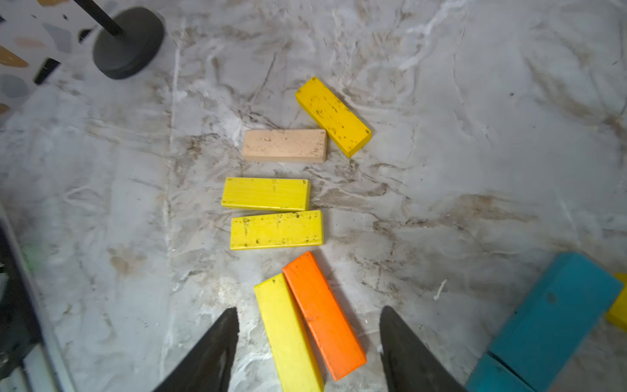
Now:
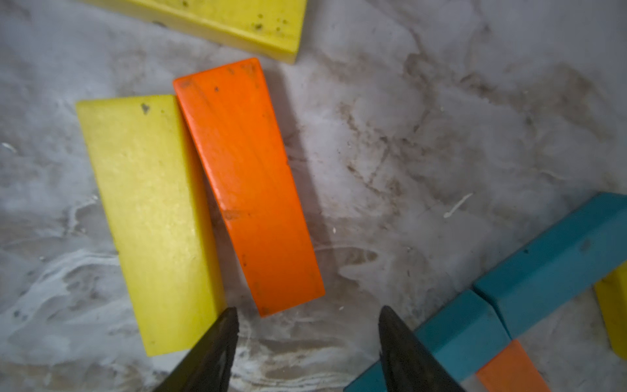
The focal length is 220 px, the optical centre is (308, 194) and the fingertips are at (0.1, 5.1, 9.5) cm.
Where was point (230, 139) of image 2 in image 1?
[304, 284]
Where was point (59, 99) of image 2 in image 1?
[245, 284]
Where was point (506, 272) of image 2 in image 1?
[504, 332]
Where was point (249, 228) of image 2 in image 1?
[319, 325]
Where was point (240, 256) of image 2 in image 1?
[318, 341]
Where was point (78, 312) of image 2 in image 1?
[249, 390]
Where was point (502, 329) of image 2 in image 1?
[518, 380]
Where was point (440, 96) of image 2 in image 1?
[397, 234]
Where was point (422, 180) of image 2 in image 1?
[408, 279]
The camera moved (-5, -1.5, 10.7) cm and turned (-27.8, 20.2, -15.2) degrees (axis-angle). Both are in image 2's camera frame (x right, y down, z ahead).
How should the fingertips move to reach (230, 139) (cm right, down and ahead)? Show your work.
Same point in image 1: (304, 284)
Lens distortion: small, but non-square pixels can throw off triangulation
Estimated depth ≈ 7.7 cm
Right of the camera = (x - centre x) * depth / focal length = (230 - 308) * 7.7 / 220 = -2.7 cm
Down from the camera = (y - centre y) * depth / focal length = (139 - 194) * 7.7 / 220 = -1.9 cm
Offset = (right, down, depth) - fingertips = (-2.7, -1.9, 7.7) - (0.1, 5.1, 9.5) = (-2.8, -7.0, -1.8) cm
Between the fingers? no
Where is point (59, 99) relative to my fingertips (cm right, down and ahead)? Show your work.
Same point in image 1: (245, 284)
Lens distortion: small
Corrected for the turn = (245, 284) rotated by (27.8, -20.2, 15.2) degrees = (143, 145)
Disparity in x = 143 - 59 = 84 px
Pixels from centre = 143 - 308 = -165 px
Depth = (focal length * move right - pixels from centre * move ahead) / disparity = (220 * (-5) - (-165) * 10.7) / 84 = (-1100 - (-1765.5)) / 84 = 665.5 / 84 = 7.9 cm
Right of the camera ≈ -9.0 cm
Down from the camera ≈ -3.2 cm
Offset = (right, down, depth) - fingertips = (-9.0, -3.2, 7.9) - (0.1, 5.1, 9.5) = (-9.1, -8.3, -1.6) cm
Between the fingers? no
